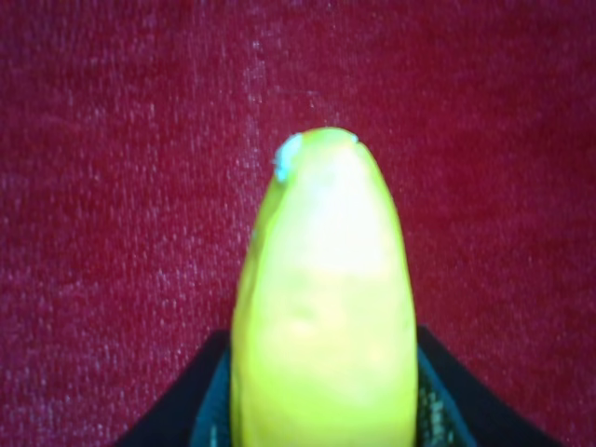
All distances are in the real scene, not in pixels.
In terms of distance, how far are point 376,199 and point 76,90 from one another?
0.318 feet

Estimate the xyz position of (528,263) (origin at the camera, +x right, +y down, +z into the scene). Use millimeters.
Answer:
(66, 11, 167)

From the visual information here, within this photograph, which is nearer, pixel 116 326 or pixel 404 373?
pixel 404 373

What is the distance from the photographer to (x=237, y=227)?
156mm

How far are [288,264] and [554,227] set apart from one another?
0.361 ft

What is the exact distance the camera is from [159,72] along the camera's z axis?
155 millimetres

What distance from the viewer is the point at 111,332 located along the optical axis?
15.0 cm

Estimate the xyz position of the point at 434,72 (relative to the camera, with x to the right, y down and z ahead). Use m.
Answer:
(0.039, -0.044, 0.167)

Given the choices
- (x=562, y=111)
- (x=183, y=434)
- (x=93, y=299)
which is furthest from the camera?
(x=562, y=111)

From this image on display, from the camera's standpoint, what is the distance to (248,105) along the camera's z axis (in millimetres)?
158

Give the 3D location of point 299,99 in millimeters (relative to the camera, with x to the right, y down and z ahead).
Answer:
(0, -35, 161)

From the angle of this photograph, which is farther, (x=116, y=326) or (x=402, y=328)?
(x=116, y=326)

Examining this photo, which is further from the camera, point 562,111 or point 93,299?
point 562,111

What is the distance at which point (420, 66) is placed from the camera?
0.166m

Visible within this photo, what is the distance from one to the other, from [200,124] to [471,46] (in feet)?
0.272

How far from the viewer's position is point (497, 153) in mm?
168

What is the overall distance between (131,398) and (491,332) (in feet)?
0.331

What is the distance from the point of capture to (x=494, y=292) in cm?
16.5

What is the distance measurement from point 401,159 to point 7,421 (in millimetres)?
116

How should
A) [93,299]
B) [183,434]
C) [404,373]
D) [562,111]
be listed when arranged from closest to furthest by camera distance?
1. [183,434]
2. [404,373]
3. [93,299]
4. [562,111]

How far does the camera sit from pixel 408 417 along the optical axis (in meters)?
0.091

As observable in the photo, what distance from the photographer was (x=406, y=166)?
0.164 m
